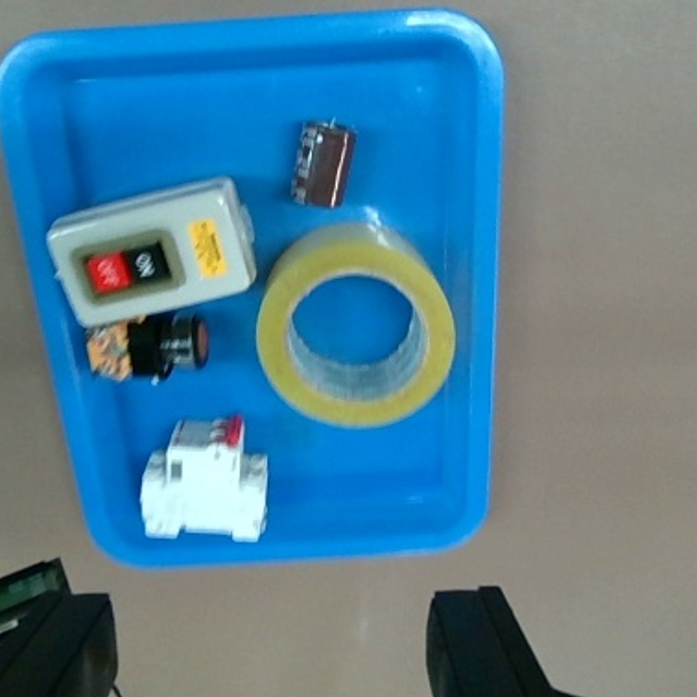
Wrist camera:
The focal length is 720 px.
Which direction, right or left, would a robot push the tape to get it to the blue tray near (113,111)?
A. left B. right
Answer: A
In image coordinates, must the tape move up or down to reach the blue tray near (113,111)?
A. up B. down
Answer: A
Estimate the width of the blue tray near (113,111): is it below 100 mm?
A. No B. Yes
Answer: A
